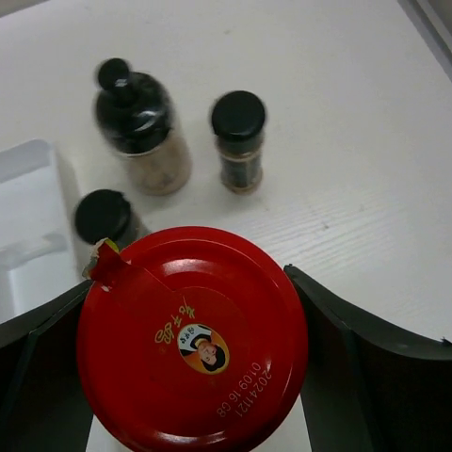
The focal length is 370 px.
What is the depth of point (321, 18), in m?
0.408
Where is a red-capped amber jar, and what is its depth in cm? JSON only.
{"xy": [191, 341], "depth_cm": 10.1}
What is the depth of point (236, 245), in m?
0.110
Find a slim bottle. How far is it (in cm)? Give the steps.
Position in the image: (238, 141)
Edge pixels: (216, 141), (262, 141)
Apparent size = 262 - 216 = 46 px
Actual size: about 3.4 cm
Distance = focal length * actual size / apparent size = 370 * 3.4 / 46 = 27.3 cm
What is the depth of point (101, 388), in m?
0.097
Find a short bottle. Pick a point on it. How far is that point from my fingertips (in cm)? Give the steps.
Where the fingertips would meet: at (199, 277), depth: about 14.9 cm
Short bottle: at (104, 218), depth: about 24.7 cm
Ahead = object depth - fingertip depth = 24.7 - 14.9 = 9.8 cm
Right of the fingertips: about -6.6 cm
Down from the fingertips: about -2.6 cm
Total distance = sqrt(ahead^2 + right^2 + down^2) = sqrt(9.8^2 + (-6.6)^2 + (-2.6)^2) = 12.1 cm
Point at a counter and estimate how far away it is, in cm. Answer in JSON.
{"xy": [361, 198], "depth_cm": 34.4}
